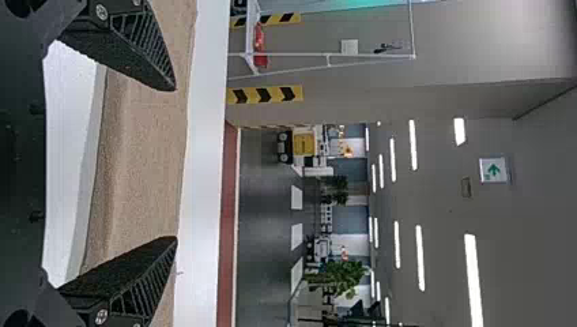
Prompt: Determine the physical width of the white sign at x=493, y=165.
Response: approx. 0.8 ft

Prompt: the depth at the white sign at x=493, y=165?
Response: approx. 9.2 ft

